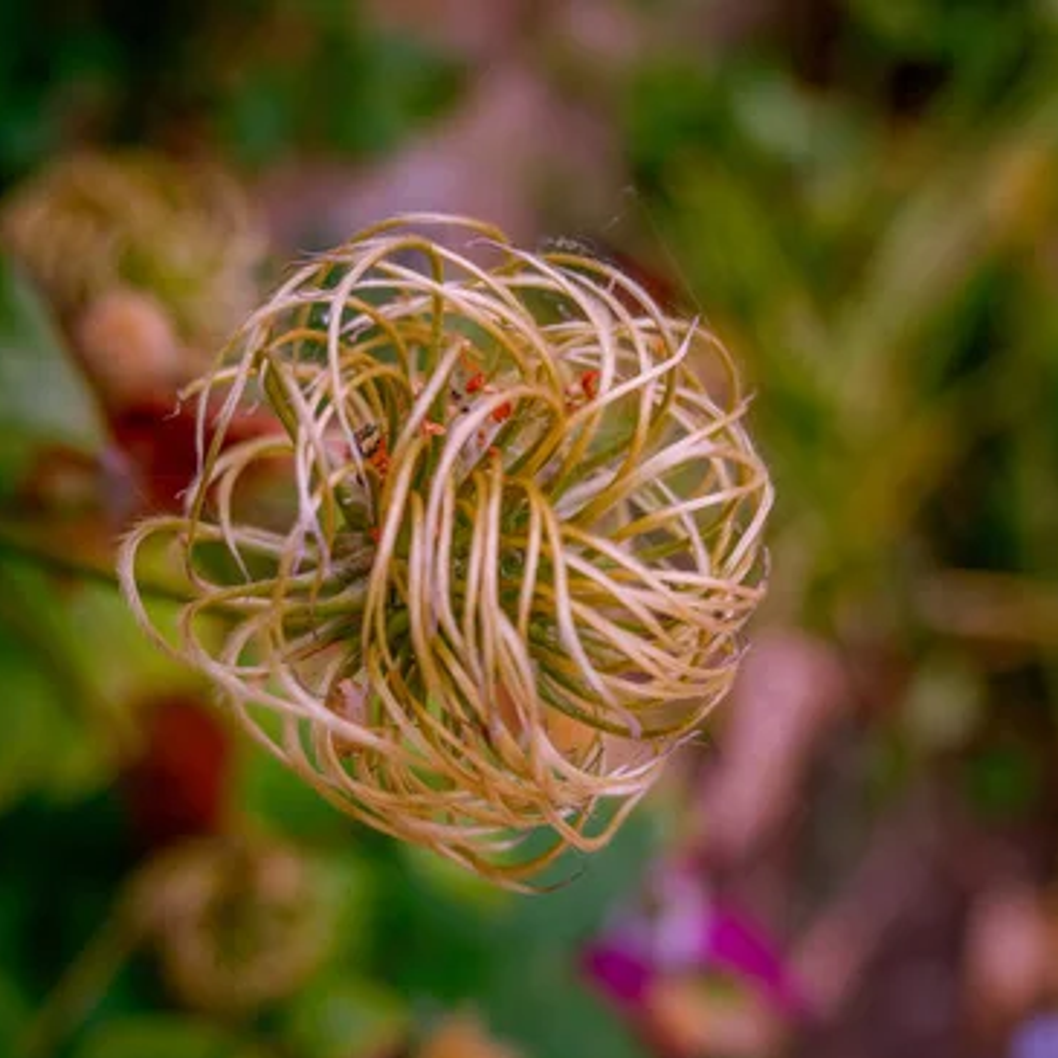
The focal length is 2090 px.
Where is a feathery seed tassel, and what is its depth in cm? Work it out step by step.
Pixel: (468, 540)
Endpoints: (427, 215), (520, 882)
Span in pixels = sqrt((520 - 427)**2 + (882 - 215)**2) = 673 px
True span ~ 4.8 cm
Depth = focal length * true span / span in pixels = 2090 * 4.8 / 673 = 14.9 cm
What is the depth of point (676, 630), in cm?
15.2
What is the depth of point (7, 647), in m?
0.204
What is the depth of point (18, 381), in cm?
16.2
